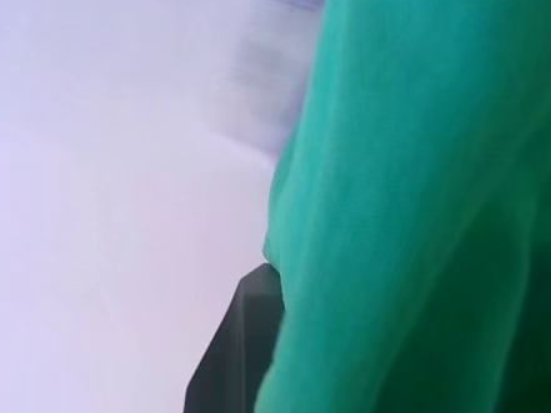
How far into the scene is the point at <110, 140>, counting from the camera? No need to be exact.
47 cm
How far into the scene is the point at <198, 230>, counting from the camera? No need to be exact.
48 cm
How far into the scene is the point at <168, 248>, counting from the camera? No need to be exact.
49 cm
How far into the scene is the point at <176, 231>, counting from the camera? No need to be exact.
48 cm
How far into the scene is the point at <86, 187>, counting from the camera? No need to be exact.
47 cm
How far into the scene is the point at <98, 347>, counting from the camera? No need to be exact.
49 cm
